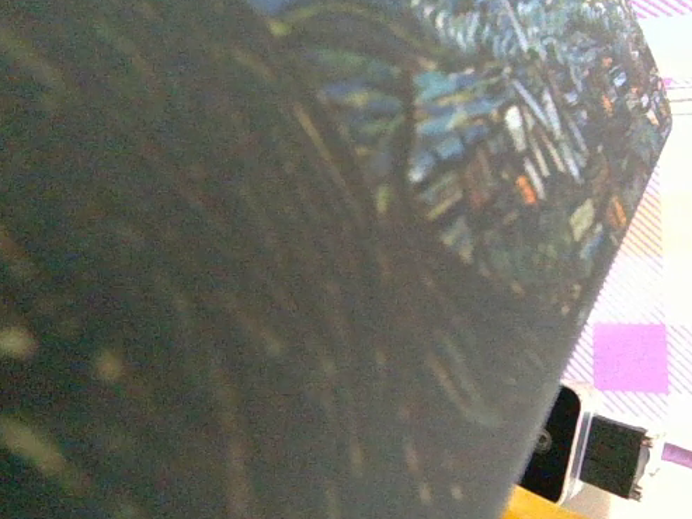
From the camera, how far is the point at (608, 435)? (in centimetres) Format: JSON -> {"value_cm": 18.1}
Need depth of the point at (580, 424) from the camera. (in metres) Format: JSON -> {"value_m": 0.177}
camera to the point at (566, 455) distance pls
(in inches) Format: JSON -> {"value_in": 7.0}
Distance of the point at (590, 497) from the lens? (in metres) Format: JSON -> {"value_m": 0.184}
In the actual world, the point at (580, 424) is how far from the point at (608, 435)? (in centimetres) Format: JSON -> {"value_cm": 1.3}
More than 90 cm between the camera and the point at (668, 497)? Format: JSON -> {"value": false}
